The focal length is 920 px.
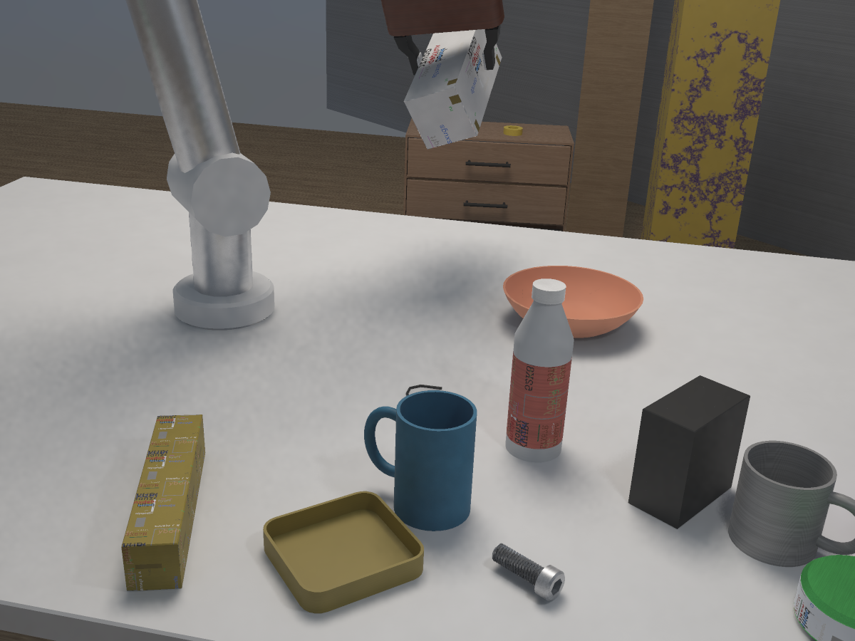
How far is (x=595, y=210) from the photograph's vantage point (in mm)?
3656

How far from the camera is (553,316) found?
2.732ft

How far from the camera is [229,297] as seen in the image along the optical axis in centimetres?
112.6

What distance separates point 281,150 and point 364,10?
115.6 cm

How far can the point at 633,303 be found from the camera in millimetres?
1160

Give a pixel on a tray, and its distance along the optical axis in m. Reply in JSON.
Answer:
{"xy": [342, 550], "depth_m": 0.749}

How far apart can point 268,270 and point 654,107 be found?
333.7cm

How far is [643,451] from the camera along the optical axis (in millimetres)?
799

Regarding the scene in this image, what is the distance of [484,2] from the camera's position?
3.639 feet

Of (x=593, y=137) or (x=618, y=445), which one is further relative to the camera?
(x=593, y=137)

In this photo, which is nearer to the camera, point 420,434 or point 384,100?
point 420,434

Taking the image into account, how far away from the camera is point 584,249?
143.2 cm

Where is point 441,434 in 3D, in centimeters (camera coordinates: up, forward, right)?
(-9.2, 74.2, 1.1)

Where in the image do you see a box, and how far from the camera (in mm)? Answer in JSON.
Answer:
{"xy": [164, 505], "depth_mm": 729}

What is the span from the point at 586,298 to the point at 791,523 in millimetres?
523

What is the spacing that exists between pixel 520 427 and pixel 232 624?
1.077ft

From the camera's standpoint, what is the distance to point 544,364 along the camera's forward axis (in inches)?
33.03

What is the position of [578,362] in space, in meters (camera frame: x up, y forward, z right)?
(-0.049, 1.080, 0.177)
